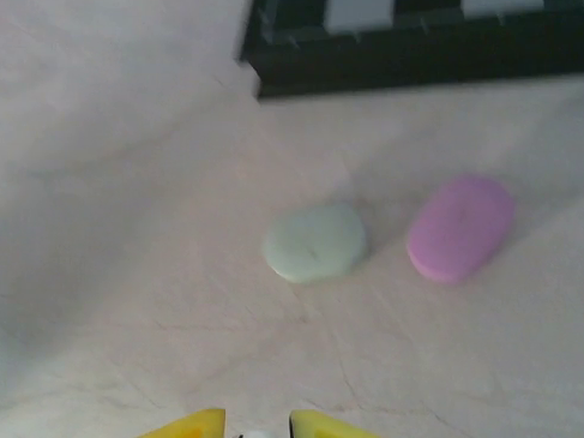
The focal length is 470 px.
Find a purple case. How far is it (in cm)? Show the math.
Position in the image: (459, 227)
Edge pixels: (425, 275), (495, 181)
Apparent size = √((495 - 425)² + (275 - 181)²) = 117 px
Actual size ≈ 6.1 cm
Depth = focal length · actual size / apparent size = 470 · 6.1 / 117 = 24.5 cm
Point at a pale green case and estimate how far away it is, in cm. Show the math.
Position in the image: (313, 243)
Edge pixels: (263, 255), (366, 232)
Apparent size = √((366 - 263)² + (255 - 232)²) = 106 px
Actual size ≈ 6.0 cm
Depth = focal length · actual size / apparent size = 470 · 6.0 / 106 = 26.6 cm
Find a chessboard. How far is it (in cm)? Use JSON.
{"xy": [450, 35], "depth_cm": 26.7}
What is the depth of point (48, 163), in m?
0.40
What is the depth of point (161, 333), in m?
0.31
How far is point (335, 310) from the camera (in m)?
0.28
